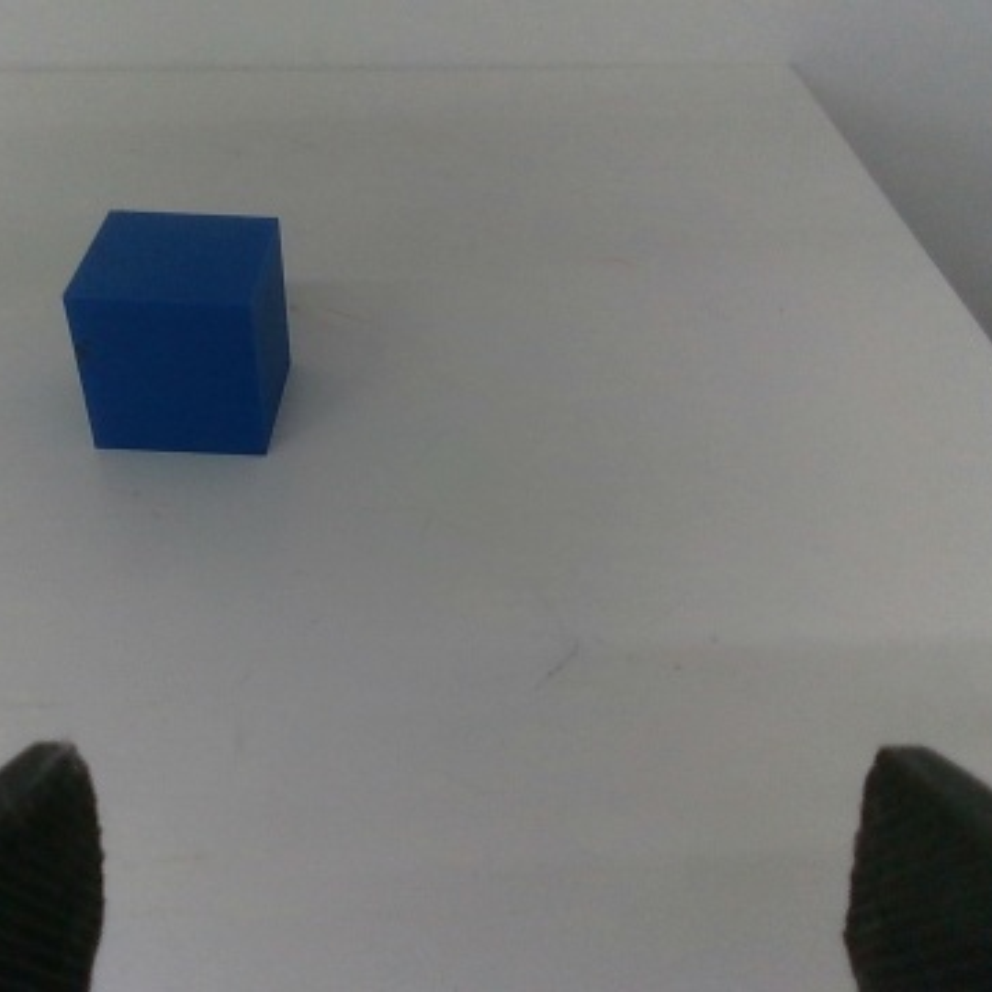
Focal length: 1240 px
Operator: Quick one: lateral offset from the jaws to the dark-blue cube at (177, 329)? Report lengths in centimetres. Tell me briefly.
Robot: Should be 7.1 cm left.
Operator: Forward gap along the gripper's pointing direction between gripper tips and the dark-blue cube at (177, 329)? Report lengths in centimetres. Tell me briefly.
Robot: About 23.3 cm.
